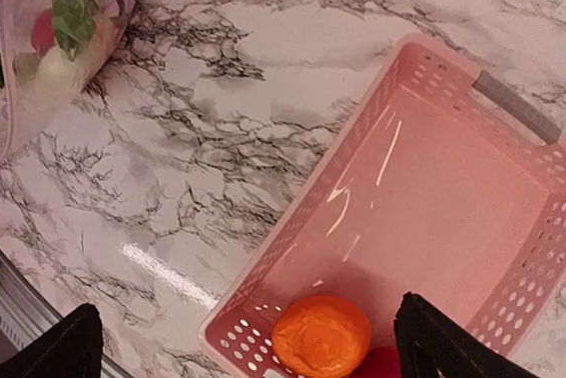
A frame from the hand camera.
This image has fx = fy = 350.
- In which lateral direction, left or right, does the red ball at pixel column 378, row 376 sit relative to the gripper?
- Right.
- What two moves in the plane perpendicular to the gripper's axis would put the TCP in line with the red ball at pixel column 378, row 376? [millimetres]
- 104 millimetres right and 162 millimetres down.
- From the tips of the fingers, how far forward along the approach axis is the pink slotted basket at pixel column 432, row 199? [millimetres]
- 165 millimetres.
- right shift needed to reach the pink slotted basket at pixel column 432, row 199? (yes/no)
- Yes.
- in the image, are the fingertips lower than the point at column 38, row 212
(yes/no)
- Yes.
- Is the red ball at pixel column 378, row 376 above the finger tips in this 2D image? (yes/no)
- No.
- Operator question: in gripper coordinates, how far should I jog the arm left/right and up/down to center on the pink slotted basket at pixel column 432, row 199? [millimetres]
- 169 millimetres right and 71 millimetres down.
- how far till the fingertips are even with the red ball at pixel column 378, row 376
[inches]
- 2.1 inches.
